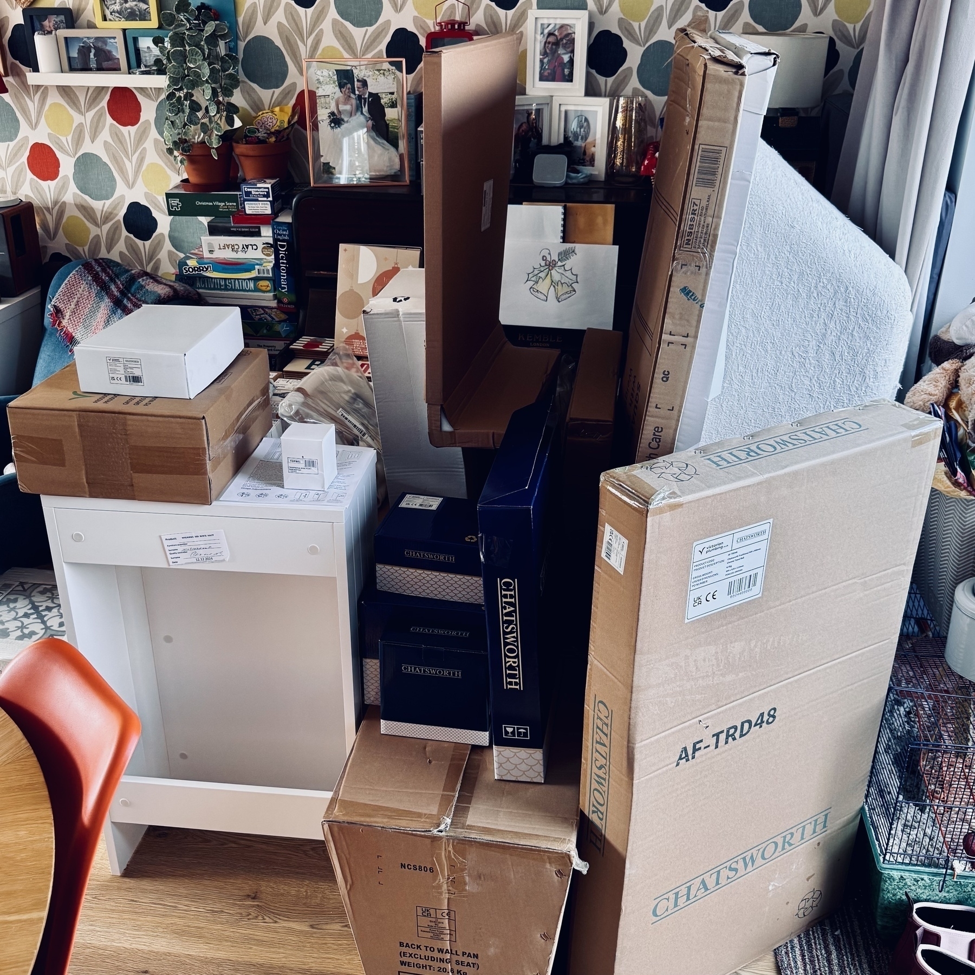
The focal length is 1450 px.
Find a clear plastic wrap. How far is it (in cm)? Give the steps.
Position in the image: (340, 407)
Endpoints: (315, 370), (385, 496)
Span in the image = sqrt((385 - 315)**2 + (496 - 370)**2) = 144 px
Physical span ~ 28.4 cm
Distance from the camera = focal length * physical span / span in the image = 1450 * 28.4 / 144 = 286.0 cm
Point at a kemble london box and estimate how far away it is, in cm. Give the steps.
Position in the image: (140, 437)
Endpoints: (14, 450), (270, 423)
Span in the image = sqrt((270 - 14)**2 + (450 - 423)**2) = 257 px
Physical span ~ 41.0 cm
Distance from the camera = focal length * physical span / span in the image = 1450 * 41.0 / 257 = 231.3 cm
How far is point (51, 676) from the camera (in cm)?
186.1
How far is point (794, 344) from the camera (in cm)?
239.8
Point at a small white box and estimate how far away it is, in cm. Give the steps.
Position in the image: (162, 352)
Endpoints: (78, 370), (242, 332)
Span in the image = sqrt((242 - 78)**2 + (370 - 332)**2) = 168 px
Physical span ~ 27.1 cm
Distance from the camera = focal length * physical span / span in the image = 1450 * 27.1 / 168 = 233.9 cm
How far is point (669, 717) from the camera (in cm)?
206.9
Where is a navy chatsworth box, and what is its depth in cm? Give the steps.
Position in the image: (519, 590)
Endpoints: (516, 780), (521, 409)
Span in the image = sqrt((521 - 516)**2 + (780 - 409)**2) = 371 px
Physical span ~ 56.9 cm
Distance from the camera = focal length * physical span / span in the image = 1450 * 56.9 / 371 = 222.4 cm
